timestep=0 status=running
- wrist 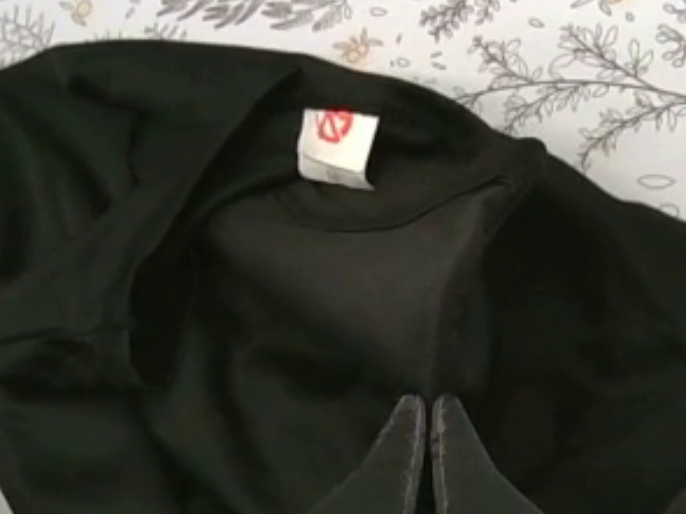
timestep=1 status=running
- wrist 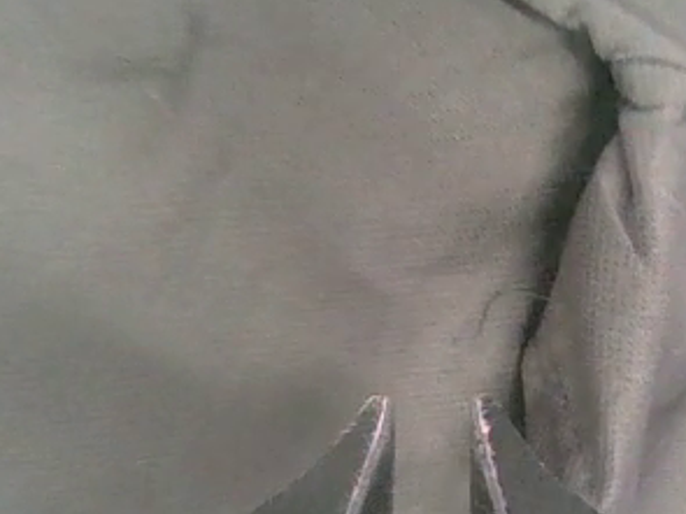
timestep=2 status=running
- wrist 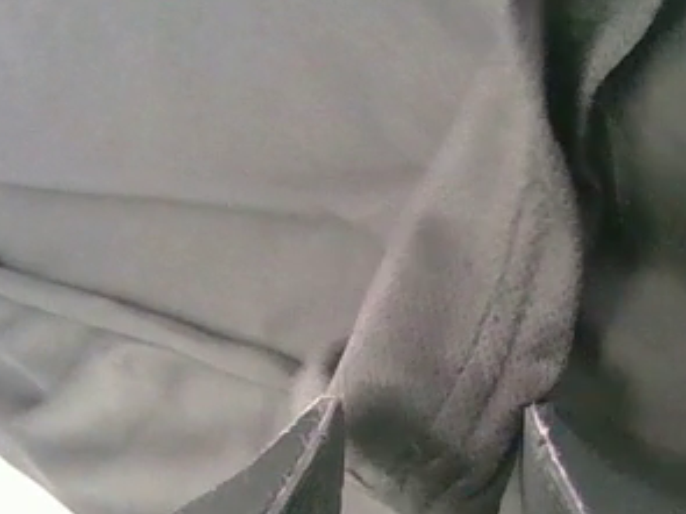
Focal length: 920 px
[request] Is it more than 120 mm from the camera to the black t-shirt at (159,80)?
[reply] yes
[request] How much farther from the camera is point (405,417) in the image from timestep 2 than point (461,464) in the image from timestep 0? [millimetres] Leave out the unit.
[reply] 48
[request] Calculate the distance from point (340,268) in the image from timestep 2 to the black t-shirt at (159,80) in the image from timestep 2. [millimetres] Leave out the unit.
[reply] 81
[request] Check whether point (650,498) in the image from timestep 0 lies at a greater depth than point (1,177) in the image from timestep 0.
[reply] no
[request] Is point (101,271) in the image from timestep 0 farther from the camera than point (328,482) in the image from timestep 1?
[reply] yes
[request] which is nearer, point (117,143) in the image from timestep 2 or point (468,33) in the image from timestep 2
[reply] point (468,33) in the image from timestep 2
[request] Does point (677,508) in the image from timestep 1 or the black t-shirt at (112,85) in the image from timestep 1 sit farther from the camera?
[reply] point (677,508) in the image from timestep 1
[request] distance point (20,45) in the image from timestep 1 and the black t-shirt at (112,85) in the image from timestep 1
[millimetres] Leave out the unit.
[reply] 17
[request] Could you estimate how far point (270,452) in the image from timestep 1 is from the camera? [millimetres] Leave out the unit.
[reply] 194
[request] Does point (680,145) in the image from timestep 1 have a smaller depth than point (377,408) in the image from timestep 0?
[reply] yes
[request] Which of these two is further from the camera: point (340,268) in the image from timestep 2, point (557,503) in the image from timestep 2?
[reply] point (340,268) in the image from timestep 2
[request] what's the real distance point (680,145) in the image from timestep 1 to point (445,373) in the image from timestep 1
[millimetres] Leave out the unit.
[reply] 66
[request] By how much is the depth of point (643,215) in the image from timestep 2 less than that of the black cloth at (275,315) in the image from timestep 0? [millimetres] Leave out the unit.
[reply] 173
